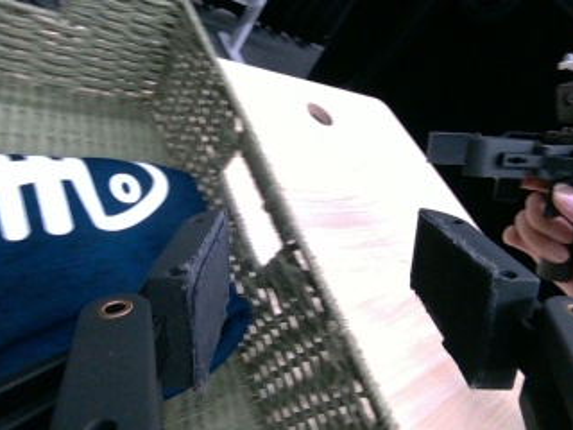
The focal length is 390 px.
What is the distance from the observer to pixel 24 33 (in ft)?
0.973

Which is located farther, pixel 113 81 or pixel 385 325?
pixel 385 325

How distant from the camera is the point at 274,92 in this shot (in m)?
0.567

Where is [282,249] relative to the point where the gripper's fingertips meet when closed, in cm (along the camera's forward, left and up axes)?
(11.7, 1.3, -1.3)

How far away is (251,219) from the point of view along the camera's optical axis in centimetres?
38.5

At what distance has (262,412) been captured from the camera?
0.260m

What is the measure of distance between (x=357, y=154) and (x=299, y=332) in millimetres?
415

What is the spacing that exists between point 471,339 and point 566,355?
2.1 cm

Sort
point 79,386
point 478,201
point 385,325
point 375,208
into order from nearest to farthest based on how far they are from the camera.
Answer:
1. point 79,386
2. point 385,325
3. point 375,208
4. point 478,201

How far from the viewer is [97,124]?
0.341 m

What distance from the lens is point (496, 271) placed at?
0.071m

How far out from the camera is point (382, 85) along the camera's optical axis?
1788 millimetres

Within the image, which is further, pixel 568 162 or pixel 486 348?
pixel 568 162

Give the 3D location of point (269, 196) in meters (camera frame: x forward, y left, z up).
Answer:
(0.237, 0.010, 0.011)

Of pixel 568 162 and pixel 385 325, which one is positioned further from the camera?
pixel 385 325

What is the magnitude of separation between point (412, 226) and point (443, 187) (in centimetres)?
19.0

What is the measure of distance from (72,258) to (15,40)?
20.7cm

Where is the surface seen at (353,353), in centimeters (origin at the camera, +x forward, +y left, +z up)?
(19.4, -3.4, -7.0)

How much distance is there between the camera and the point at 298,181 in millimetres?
468

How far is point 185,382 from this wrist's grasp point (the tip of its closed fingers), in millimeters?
54

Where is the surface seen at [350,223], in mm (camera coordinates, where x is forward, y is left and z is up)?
(477, -78, -10)

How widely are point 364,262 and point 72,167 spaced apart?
315 mm

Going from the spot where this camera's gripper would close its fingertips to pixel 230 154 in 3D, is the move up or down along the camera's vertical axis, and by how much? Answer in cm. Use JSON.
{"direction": "up", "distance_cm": 5.0}

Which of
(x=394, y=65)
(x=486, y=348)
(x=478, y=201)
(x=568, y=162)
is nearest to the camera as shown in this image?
(x=486, y=348)

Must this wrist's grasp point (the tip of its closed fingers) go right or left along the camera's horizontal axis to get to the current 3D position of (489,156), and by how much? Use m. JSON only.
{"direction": "right", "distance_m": 0.118}

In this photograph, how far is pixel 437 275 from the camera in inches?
3.58

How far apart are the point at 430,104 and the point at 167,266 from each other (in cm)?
171.8
